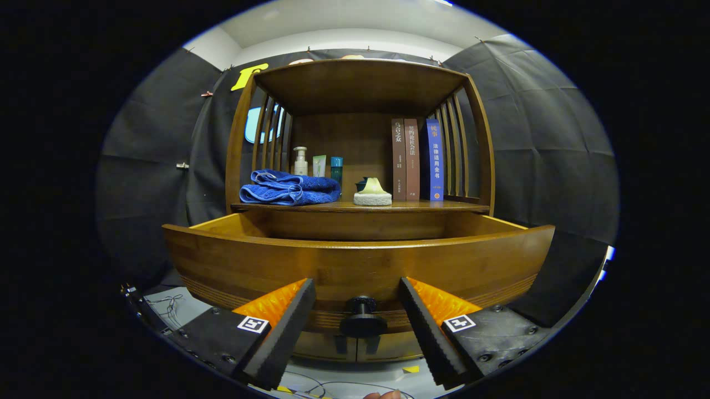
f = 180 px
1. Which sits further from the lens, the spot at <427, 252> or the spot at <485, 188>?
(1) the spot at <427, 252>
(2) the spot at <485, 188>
(2)
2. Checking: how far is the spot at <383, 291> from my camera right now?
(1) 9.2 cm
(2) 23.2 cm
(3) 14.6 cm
(3)
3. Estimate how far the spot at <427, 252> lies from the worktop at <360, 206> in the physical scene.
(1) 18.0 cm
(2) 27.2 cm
(1)
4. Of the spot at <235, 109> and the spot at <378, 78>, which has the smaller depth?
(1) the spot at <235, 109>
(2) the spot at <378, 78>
(2)
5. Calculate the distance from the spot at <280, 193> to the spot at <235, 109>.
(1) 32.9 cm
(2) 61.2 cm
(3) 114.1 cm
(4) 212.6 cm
(3)
